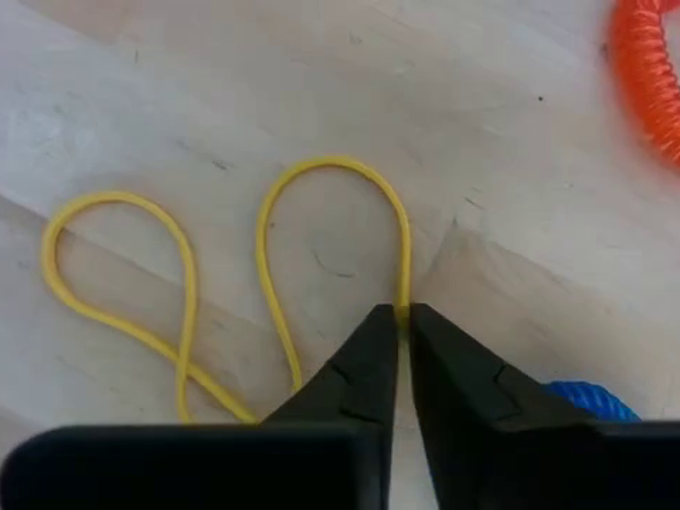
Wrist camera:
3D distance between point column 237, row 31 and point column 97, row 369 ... 8.7 centimetres.
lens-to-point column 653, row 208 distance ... 10.4 centimetres.
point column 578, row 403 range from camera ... 9.9 centimetres.
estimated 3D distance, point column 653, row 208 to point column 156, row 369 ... 12.4 centimetres.
